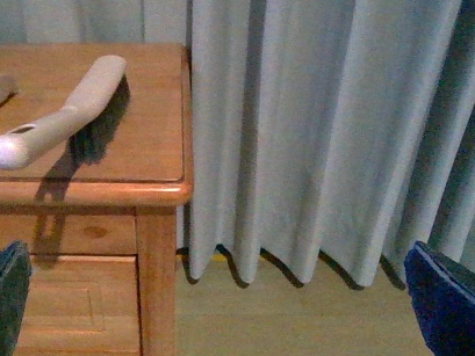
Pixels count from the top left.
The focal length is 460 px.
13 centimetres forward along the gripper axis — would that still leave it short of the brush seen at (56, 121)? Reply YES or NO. YES
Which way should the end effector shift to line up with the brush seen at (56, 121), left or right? Hmm, left.
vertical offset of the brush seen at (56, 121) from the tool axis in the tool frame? It's 8.9 centimetres down in the gripper's frame.
